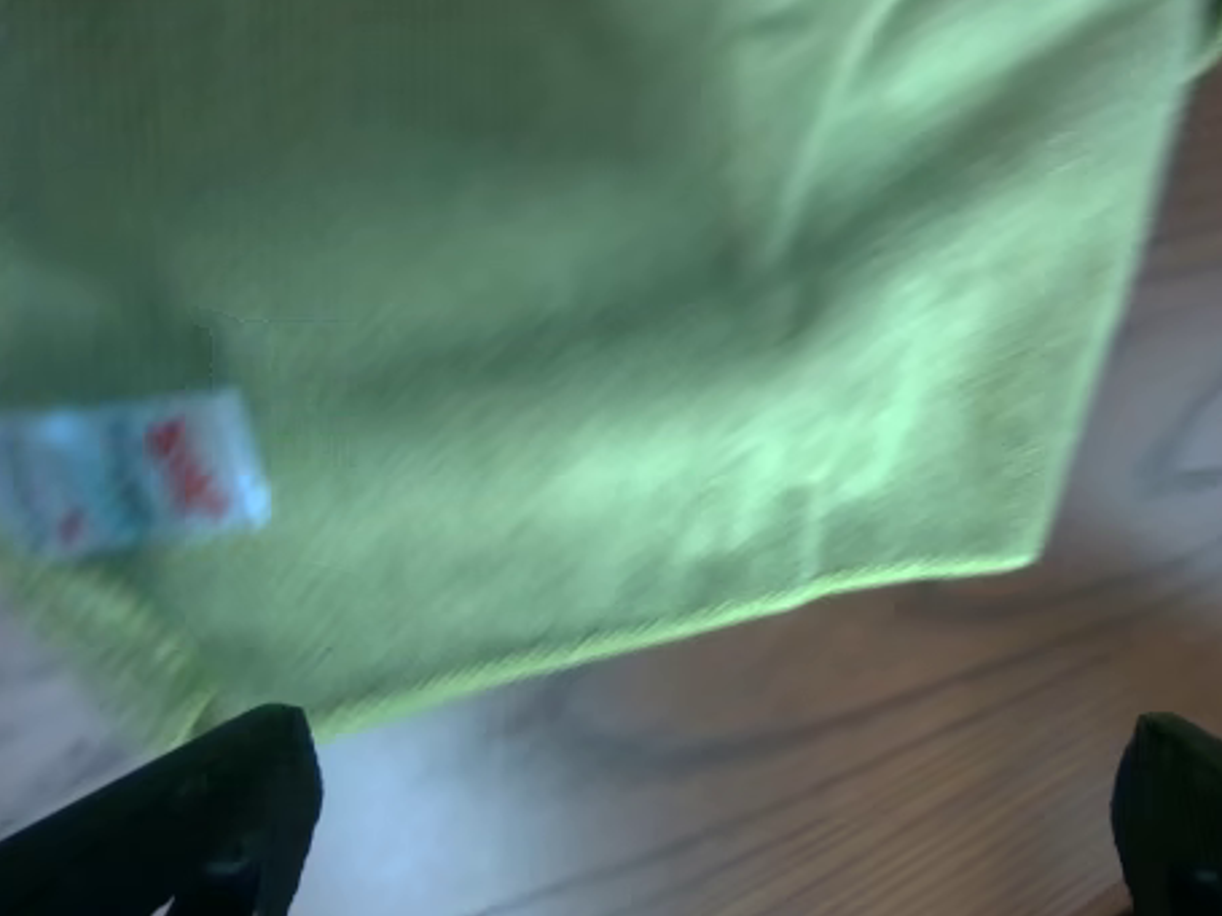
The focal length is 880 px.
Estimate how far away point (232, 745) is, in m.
0.081
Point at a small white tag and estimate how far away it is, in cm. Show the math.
Location: (100, 479)
Edges: (106, 407), (121, 546)
Span in pixels = √((121 − 106)² + (546 − 407)²) = 140 px
Real span ≈ 2.2 cm
Depth = focal length × real span / span in pixels = 880 × 2.2 / 140 = 13.8 cm
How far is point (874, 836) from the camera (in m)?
0.230
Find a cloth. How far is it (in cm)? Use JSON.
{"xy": [632, 243], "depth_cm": 16.9}
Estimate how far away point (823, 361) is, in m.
0.175
